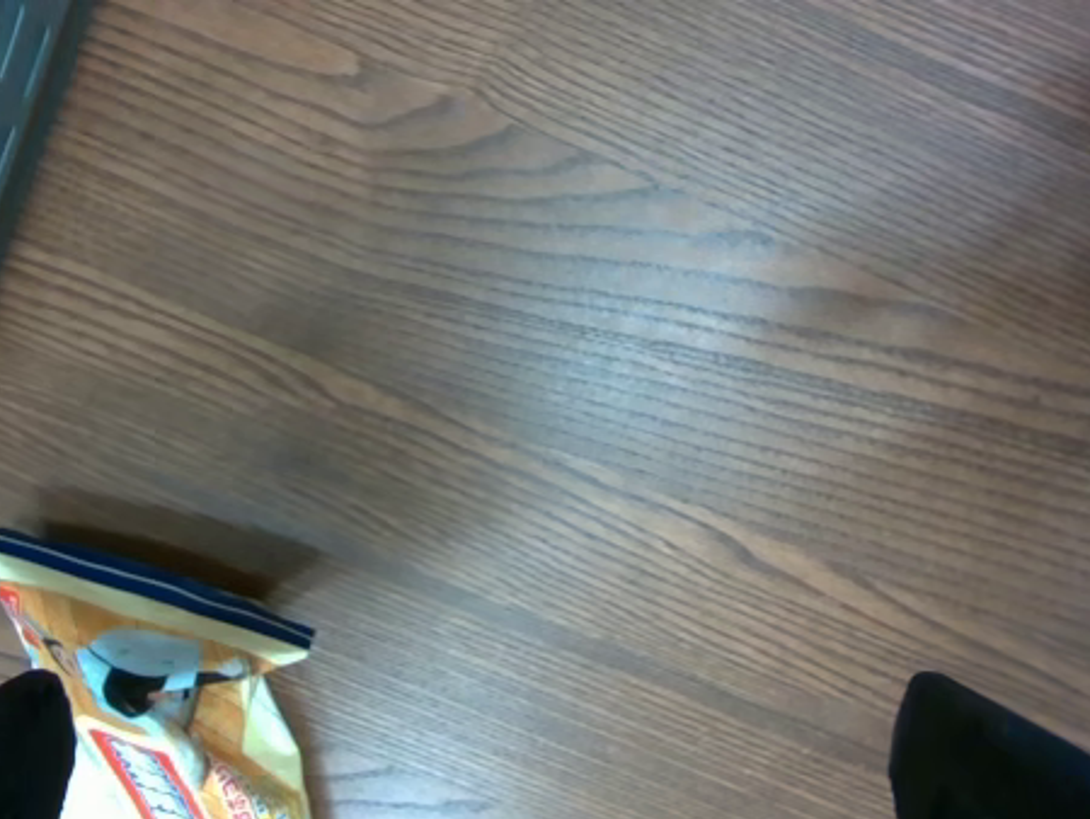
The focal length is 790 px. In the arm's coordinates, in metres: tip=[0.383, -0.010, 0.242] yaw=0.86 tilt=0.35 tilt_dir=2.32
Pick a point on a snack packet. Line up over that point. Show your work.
Snack packet: at (187, 800)
Going straight down, the gripper lands at: (442, 451)
Gap right in the picture ≈ -0.101 m
Gap up in the picture ≈ -0.134 m
Picture right, in the arm's axes = (cos(yaw), sin(yaw)) = (cos(0.86), sin(0.86)) = (0.652, 0.758)
Picture up, in the arm's axes = (-sin(yaw), cos(yaw)) = (-0.758, 0.652)
Move = gap right * picture right + gap up * picture up = -0.101 * (0.652, 0.758) + (-0.134) * (-0.758, 0.652) = (0.036, -0.164) m
Goal = tip + move = (0.383, -0.010) + (0.036, -0.164) = (0.419, -0.174) m
Distance to move = sqrt(0.036^2 + (-0.164)^2) = 0.168 m
Lined up already (within 0.02 m)? 0.168 >= 0.02, so no
